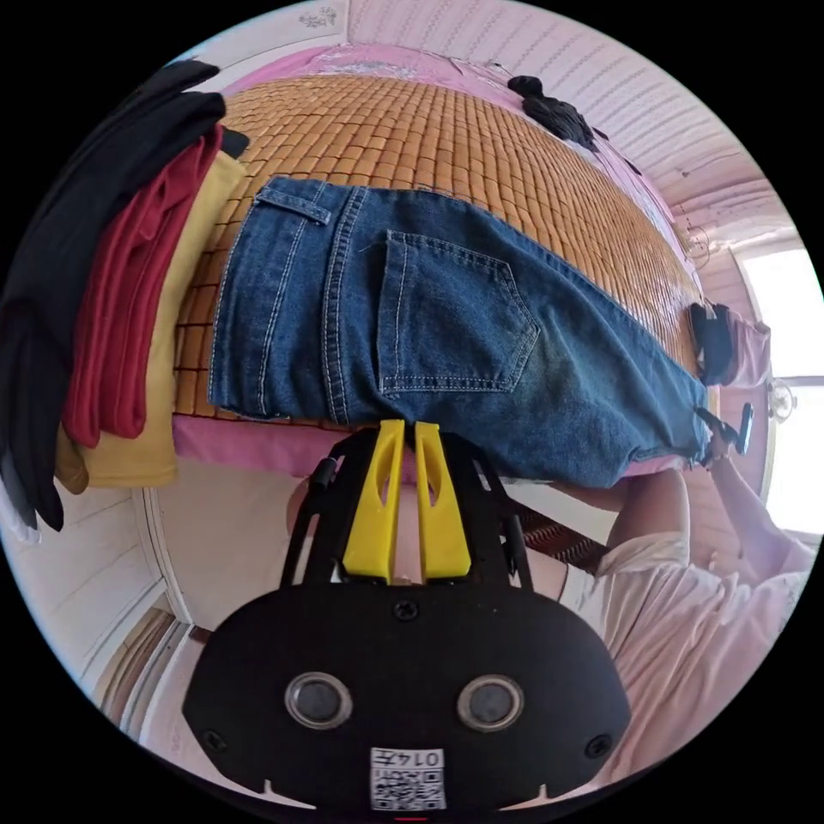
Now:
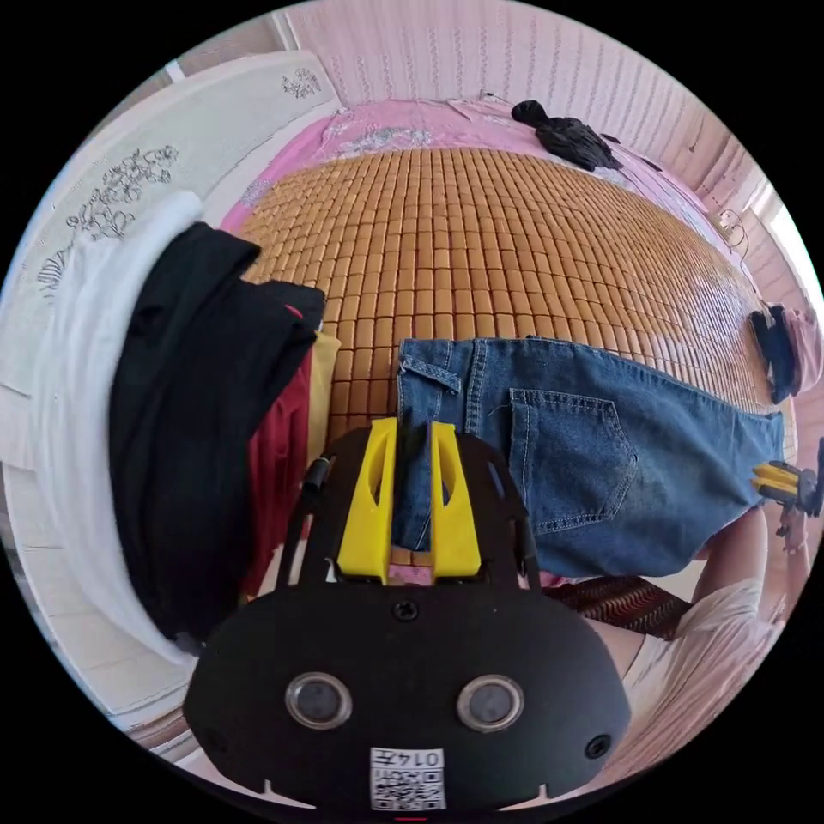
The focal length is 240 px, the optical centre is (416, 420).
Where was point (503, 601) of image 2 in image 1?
on the gripper
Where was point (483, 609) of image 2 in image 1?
on the gripper
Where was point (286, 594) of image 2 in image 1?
on the gripper
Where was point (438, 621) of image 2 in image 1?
on the gripper
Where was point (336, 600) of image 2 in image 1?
on the gripper
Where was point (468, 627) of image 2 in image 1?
on the gripper
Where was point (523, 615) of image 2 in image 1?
on the gripper
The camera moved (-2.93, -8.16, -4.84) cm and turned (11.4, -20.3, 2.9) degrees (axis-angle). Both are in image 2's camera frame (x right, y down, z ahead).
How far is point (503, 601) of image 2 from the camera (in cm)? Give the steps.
In image 1: it moves with the camera, so can't triangulate
Depth ≈ 4.6 cm
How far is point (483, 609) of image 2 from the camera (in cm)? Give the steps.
In image 1: it moves with the camera, so can't triangulate
Depth ≈ 4.5 cm
